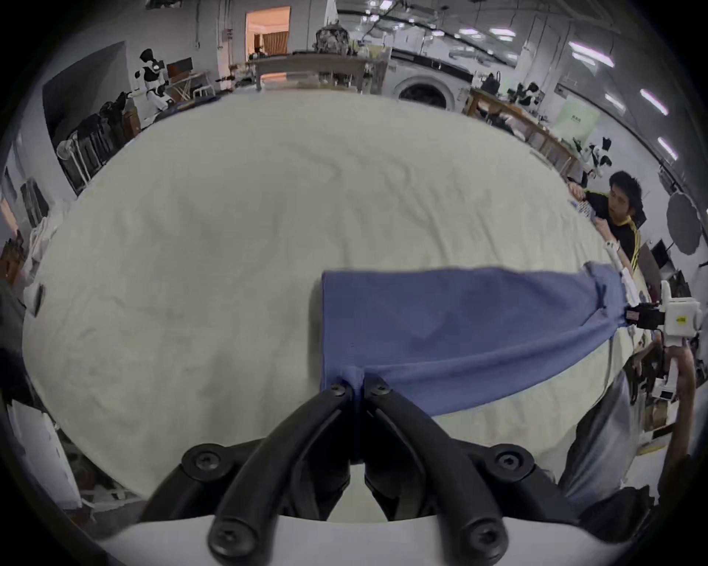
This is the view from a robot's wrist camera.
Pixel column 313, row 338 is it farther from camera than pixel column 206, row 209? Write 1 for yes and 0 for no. 0
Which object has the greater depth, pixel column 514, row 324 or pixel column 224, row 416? pixel column 514, row 324
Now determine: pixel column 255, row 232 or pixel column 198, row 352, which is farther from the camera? pixel column 255, row 232
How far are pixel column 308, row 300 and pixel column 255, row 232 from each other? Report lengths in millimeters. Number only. 91
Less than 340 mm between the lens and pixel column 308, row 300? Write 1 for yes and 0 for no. 1
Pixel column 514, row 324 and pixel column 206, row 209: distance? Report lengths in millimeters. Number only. 359
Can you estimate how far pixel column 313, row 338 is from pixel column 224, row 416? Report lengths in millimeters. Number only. 92
